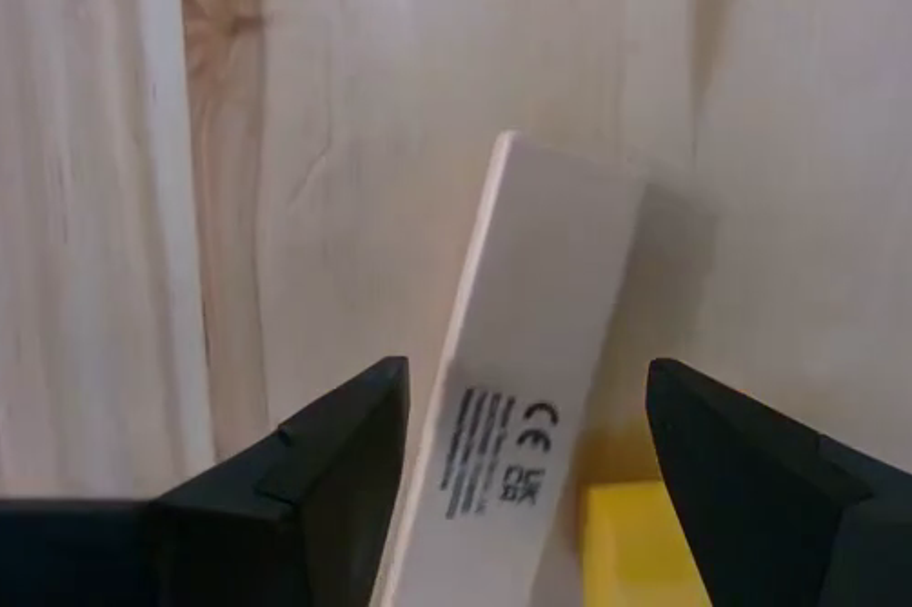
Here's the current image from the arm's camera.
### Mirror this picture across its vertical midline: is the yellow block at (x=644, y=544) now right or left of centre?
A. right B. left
B. left

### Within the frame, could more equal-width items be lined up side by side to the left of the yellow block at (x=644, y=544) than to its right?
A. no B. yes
B. yes

